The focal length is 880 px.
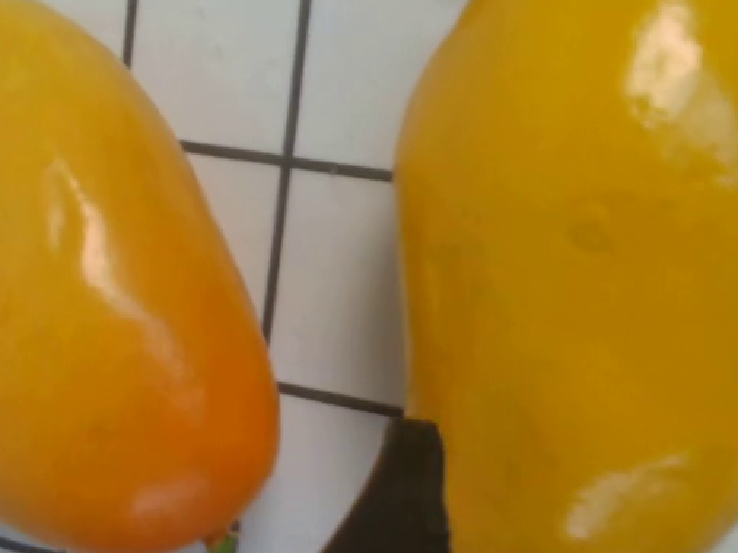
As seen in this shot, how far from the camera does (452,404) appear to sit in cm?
13.9

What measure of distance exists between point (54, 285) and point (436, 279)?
62 millimetres

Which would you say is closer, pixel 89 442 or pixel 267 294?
pixel 89 442

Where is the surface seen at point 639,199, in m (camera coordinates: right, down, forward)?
(0.038, -0.011, 0.124)

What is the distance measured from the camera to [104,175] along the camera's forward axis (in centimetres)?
15.0

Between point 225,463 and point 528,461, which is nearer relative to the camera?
point 528,461

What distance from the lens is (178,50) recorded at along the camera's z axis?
20.1 centimetres

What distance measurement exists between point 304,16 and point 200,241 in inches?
2.38

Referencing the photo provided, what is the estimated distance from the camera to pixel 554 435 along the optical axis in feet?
0.428

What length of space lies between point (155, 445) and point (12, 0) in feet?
0.275

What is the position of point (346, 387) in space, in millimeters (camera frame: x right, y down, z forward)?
(-5, 24, 191)

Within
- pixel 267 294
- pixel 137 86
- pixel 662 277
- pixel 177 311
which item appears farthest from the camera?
pixel 267 294

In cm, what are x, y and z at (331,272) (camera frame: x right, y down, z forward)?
(-0.8, -0.1, 19.2)

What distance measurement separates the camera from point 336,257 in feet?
0.628

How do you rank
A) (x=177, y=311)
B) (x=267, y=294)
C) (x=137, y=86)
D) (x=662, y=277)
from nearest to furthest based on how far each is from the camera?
(x=662, y=277), (x=177, y=311), (x=137, y=86), (x=267, y=294)

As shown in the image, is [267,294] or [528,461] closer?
[528,461]

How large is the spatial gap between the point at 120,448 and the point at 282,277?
60mm

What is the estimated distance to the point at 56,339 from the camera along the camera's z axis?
0.144 metres

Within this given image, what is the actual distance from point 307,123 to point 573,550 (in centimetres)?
10.6

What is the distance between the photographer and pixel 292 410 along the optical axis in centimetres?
19.5

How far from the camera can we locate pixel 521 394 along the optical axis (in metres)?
0.132

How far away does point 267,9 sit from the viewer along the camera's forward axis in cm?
19.5

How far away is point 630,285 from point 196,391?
7.4 centimetres
